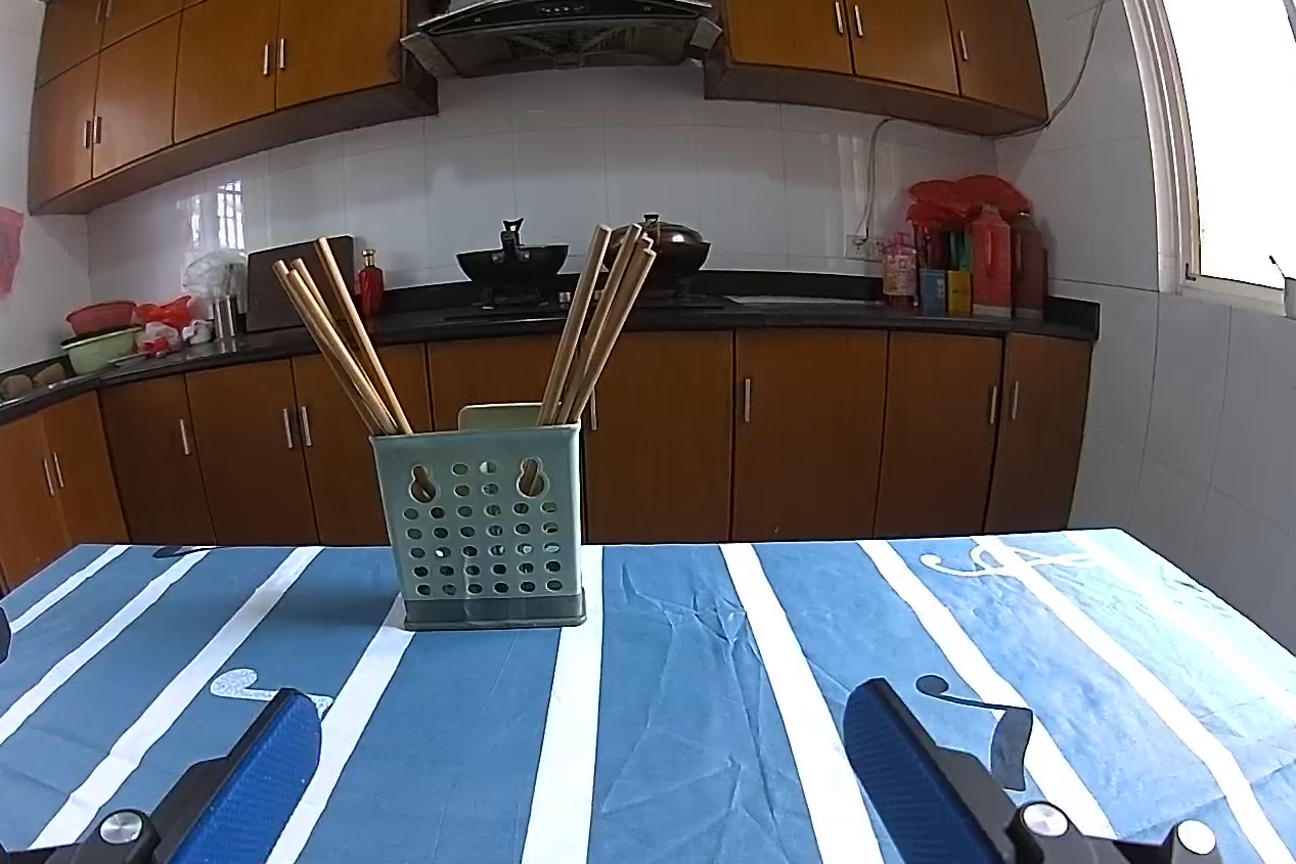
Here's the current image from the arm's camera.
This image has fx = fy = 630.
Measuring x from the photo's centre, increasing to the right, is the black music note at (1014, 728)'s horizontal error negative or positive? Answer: positive
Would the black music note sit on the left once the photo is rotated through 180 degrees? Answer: yes
